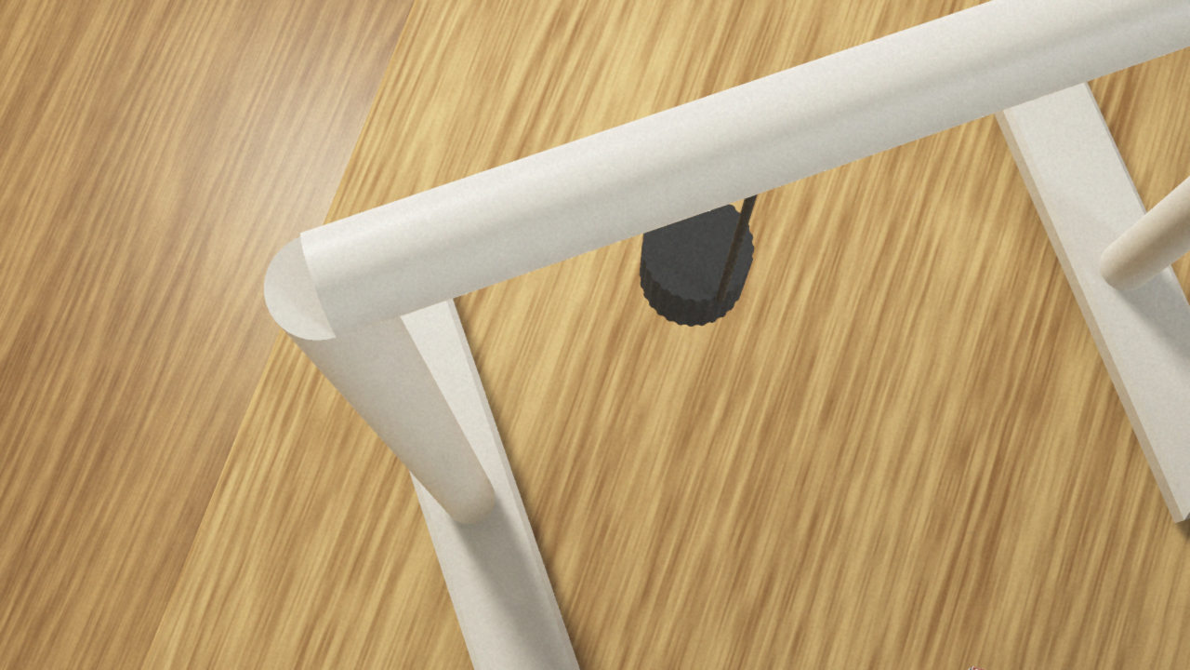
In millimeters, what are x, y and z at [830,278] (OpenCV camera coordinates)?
(77, -18, 492)

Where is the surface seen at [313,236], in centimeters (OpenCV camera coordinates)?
(-4.0, -1.4, 21.4)

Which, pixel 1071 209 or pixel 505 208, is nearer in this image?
pixel 505 208

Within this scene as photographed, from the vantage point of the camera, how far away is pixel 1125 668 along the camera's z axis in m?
0.463

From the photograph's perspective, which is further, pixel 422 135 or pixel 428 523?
pixel 422 135

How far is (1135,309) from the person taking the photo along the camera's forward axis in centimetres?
47.7

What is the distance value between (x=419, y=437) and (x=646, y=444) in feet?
0.592

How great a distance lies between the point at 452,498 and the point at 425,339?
0.088 metres

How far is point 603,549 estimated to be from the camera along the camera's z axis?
18.59 inches

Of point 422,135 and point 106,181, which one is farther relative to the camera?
point 106,181

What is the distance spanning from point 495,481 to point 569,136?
120 millimetres

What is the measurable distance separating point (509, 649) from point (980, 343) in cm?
17.9

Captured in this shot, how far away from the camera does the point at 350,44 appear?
1.455 m

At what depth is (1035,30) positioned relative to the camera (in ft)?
0.717

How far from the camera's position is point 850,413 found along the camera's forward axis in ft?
1.580

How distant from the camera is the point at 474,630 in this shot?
45.5 cm

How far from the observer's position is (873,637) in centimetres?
46.6
